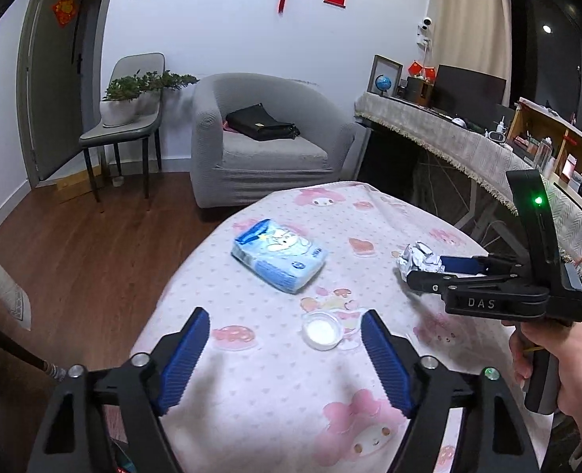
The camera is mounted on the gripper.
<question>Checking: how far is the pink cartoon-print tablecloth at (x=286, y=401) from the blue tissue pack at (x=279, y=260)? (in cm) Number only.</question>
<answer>10.9</answer>
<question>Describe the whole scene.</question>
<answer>A table with a printed cloth stands in a room, holding a blue and white packet and a small round white object, while a black gripper at the right holds a crumpled white ball with dark print. Two black gripper fingers reach in from the bottom of the view. Behind the table are a grey armchair with a black item on it, a chair with potted plants, and a long cluttered table.</answer>
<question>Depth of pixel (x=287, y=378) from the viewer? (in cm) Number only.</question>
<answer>13.8</answer>
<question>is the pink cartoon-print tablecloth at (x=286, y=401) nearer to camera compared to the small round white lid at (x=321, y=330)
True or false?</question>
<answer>true</answer>
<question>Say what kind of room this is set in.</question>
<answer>It is an indoor room with a wooden floor and pale walls, furnished like a living room.</answer>
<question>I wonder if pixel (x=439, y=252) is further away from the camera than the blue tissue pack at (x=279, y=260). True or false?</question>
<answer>true</answer>
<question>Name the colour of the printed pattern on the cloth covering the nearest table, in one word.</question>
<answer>Pink</answer>
